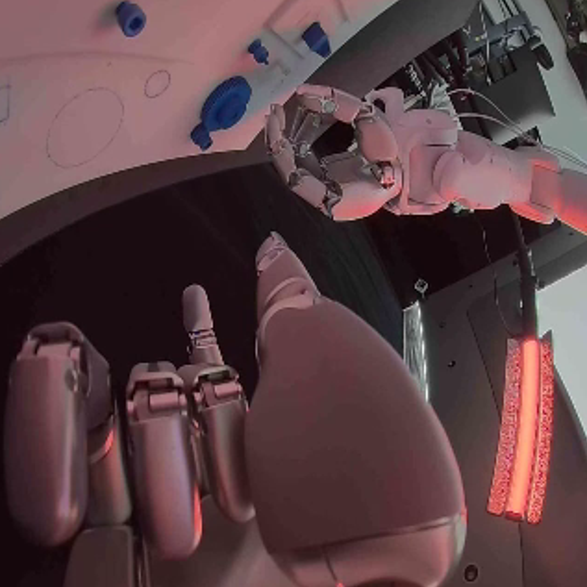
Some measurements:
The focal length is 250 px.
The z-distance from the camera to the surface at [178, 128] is 22.9 cm.
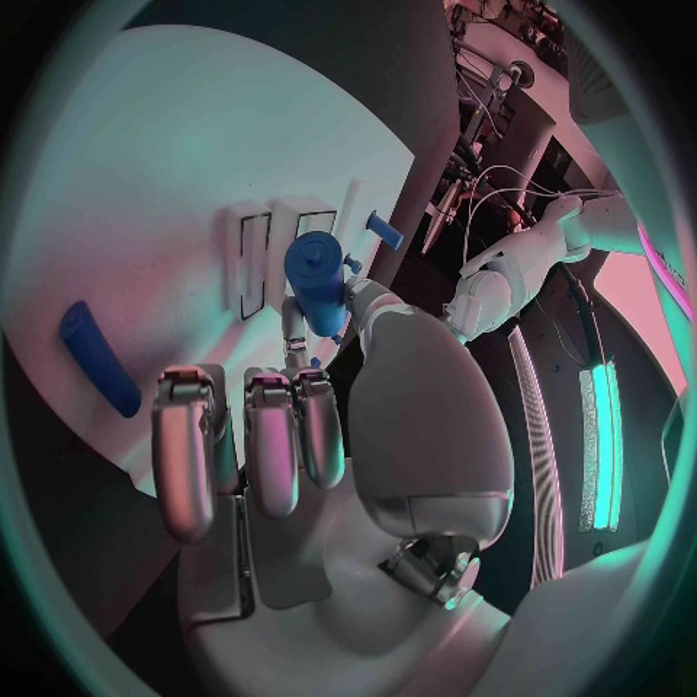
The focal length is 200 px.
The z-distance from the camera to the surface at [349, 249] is 20.3 cm.
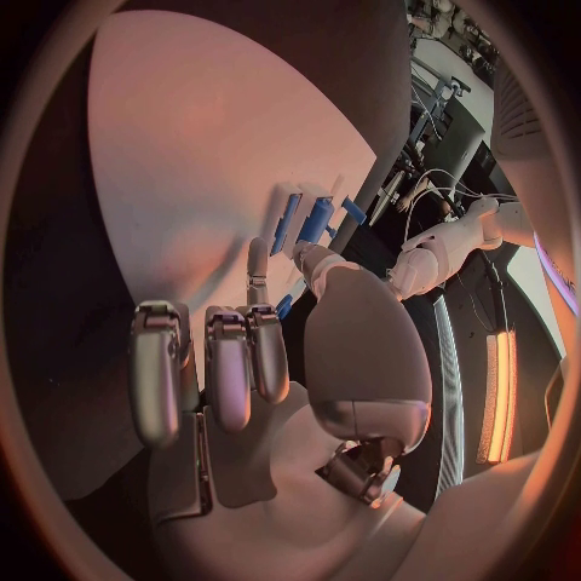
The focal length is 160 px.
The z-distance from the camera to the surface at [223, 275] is 13.1 cm.
